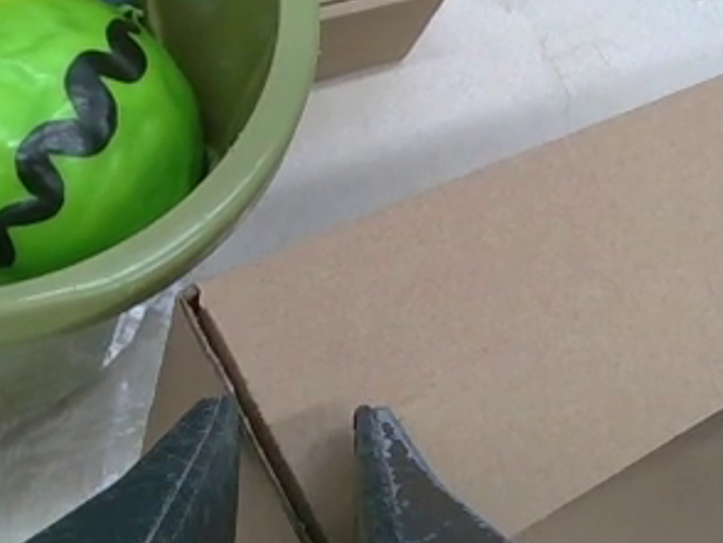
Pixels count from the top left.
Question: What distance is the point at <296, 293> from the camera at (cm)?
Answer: I'd say 15.6 cm.

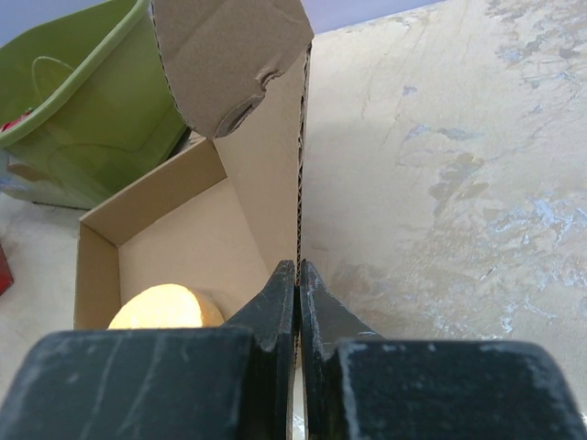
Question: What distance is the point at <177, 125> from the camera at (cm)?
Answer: I'd say 50.5 cm.

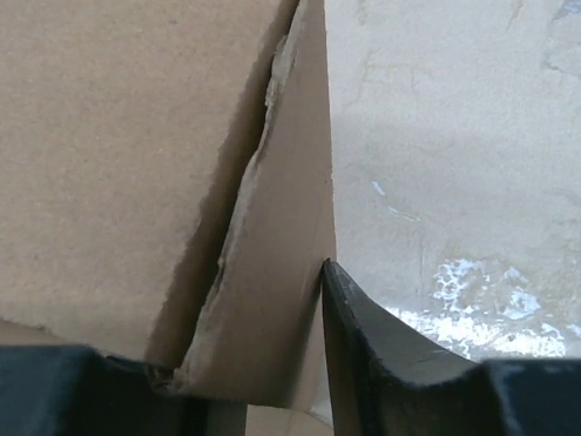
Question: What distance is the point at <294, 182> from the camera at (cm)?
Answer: I'd say 9.0 cm.

